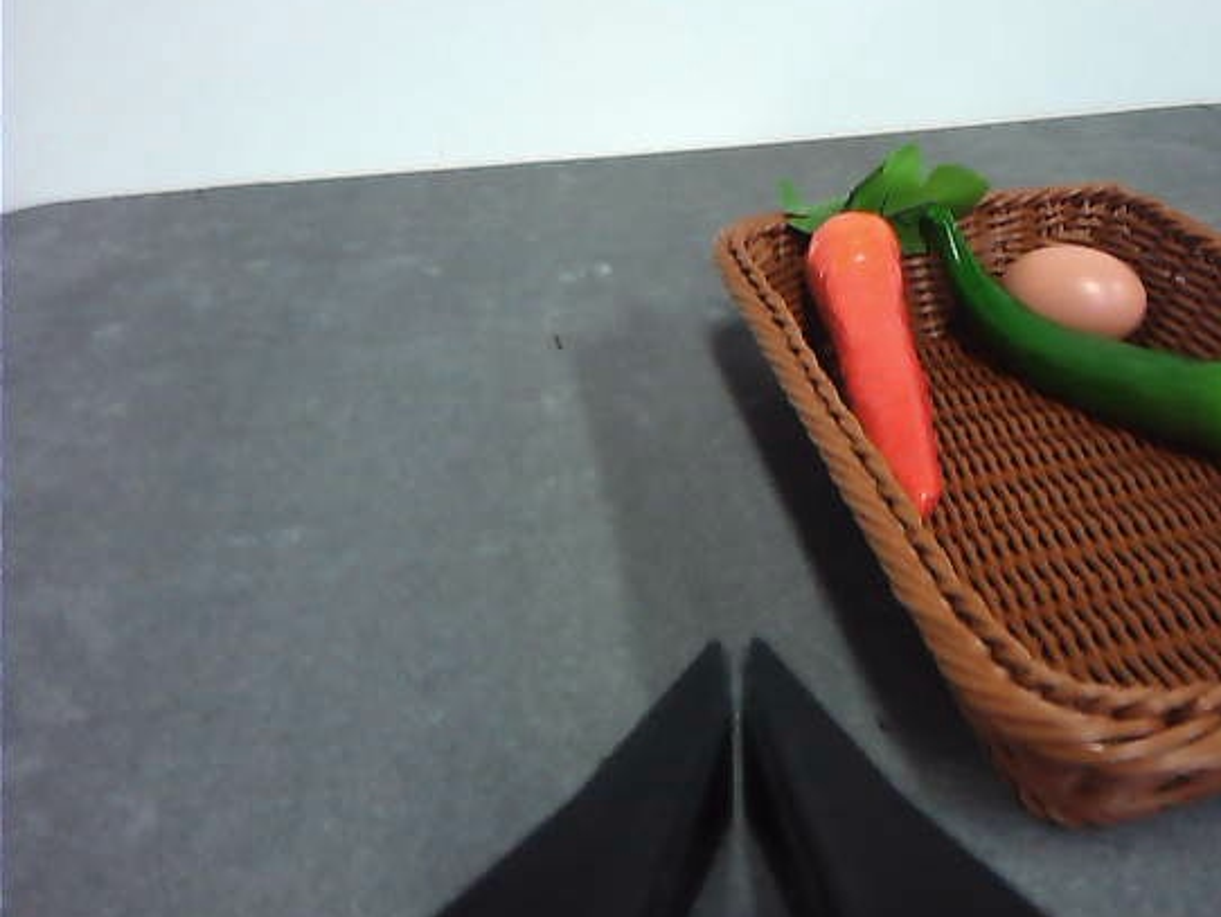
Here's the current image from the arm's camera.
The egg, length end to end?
From one end to the other, the egg is roughly 5.5cm.

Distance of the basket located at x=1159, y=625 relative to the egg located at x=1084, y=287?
A string stretched from the egg located at x=1084, y=287 to the basket located at x=1159, y=625 would measure 16.2cm.

